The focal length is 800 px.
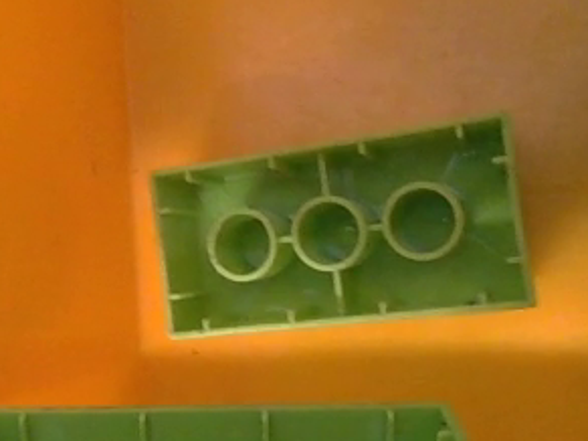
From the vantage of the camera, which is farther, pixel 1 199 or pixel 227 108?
pixel 227 108

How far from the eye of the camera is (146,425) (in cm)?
9.2

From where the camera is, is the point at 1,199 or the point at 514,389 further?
the point at 514,389

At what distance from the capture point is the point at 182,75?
0.17 meters

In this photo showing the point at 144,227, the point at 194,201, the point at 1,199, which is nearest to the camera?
the point at 1,199

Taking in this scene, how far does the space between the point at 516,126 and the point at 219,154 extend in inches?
2.33

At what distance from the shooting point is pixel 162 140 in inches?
6.81

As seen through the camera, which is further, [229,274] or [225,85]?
[225,85]

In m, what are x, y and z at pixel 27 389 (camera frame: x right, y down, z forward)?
(-0.046, 0.029, 0.132)

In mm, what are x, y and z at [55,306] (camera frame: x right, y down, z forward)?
(-44, 16, 142)

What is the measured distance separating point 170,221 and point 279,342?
0.04 metres

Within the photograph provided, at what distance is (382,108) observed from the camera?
16.1 centimetres

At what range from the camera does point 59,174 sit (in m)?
0.15

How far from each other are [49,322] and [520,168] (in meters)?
0.09

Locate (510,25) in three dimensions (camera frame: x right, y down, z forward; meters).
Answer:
(0.040, -0.037, 0.156)

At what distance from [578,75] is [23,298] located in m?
0.11

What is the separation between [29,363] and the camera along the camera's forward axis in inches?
5.25

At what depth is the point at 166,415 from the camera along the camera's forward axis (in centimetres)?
9.2

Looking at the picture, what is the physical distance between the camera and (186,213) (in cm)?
14.9

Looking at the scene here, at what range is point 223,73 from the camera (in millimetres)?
170

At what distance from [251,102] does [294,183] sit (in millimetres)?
30

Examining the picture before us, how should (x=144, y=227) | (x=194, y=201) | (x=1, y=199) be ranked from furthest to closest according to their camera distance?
(x=144, y=227) > (x=194, y=201) > (x=1, y=199)

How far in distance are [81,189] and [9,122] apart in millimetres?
25
